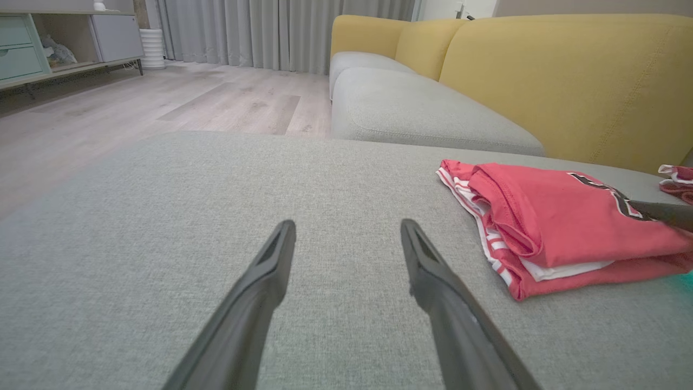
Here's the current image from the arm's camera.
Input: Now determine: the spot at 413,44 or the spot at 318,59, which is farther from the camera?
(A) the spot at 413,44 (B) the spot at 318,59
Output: B
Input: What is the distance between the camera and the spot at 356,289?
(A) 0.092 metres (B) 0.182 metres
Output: B
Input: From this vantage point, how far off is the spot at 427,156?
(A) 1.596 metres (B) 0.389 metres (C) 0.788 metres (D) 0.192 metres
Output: B
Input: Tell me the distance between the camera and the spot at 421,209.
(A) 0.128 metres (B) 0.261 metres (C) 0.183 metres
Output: B
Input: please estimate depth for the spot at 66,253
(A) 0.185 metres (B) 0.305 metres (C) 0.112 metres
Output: A
